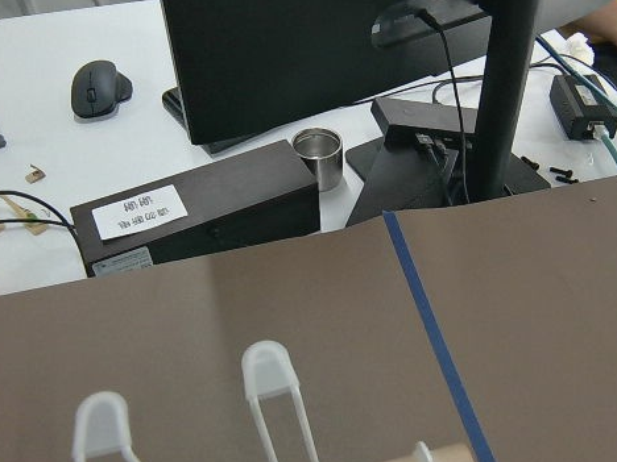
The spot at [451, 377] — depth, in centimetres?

approximately 40.9 centimetres

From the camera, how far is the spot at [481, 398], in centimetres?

approximately 39.7 centimetres

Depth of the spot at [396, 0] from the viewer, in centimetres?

approximately 52.3 centimetres

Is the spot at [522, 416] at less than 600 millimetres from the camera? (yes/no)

yes

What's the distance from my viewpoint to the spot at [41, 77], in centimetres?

approximately 88.6 centimetres

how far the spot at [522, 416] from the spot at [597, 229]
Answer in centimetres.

approximately 19.2 centimetres

